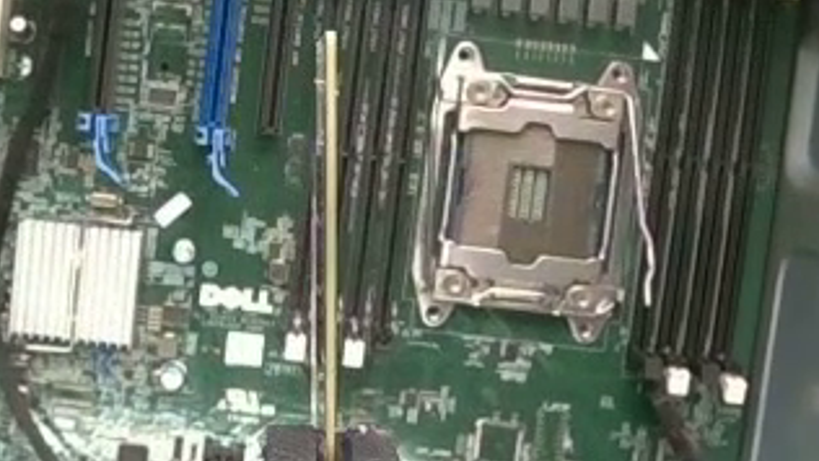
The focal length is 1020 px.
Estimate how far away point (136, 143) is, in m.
0.370
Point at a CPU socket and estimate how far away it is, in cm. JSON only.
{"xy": [532, 159], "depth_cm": 36.9}
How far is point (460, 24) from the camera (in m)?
0.370
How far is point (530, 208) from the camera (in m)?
0.369
